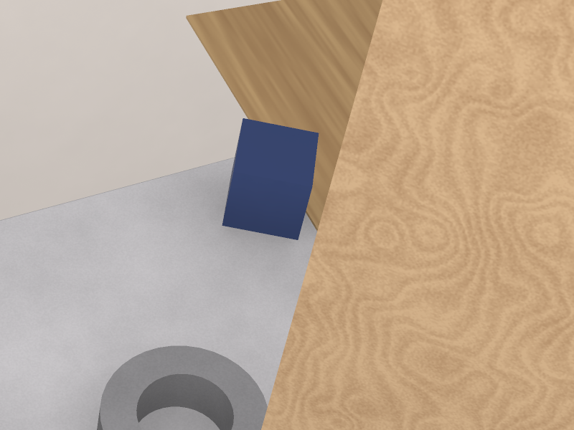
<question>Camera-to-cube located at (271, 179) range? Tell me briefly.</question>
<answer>526 millimeters, roughly.</answer>
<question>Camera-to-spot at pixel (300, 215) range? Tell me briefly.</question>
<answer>538 millimeters, roughly.</answer>
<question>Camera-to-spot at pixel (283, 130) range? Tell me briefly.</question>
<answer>544 millimeters, roughly.</answer>
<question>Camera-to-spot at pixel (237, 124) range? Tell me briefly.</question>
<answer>1096 millimeters, roughly.</answer>
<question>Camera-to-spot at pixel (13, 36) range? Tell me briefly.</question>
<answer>914 millimeters, roughly.</answer>
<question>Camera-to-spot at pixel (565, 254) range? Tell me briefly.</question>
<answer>273 millimeters, roughly.</answer>
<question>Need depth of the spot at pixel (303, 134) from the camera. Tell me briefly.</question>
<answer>Approximately 545 millimeters.</answer>
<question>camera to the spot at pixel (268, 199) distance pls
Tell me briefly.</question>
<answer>Its depth is about 533 millimeters.</answer>
